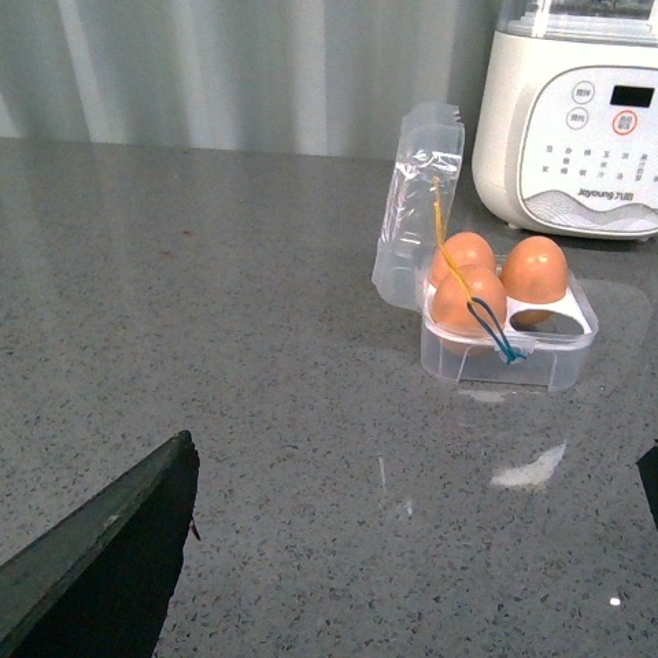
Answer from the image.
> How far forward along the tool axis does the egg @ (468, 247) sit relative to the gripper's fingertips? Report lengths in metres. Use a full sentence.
Moving straight along its axis, the tool tip reaches the level of the egg @ (468, 247) after 0.240 metres.
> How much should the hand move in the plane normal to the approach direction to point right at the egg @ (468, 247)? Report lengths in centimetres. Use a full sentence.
The sideways and vertical offset from the gripper's axis to the egg @ (468, 247) is 5.1 centimetres to the right and 5.0 centimetres down.
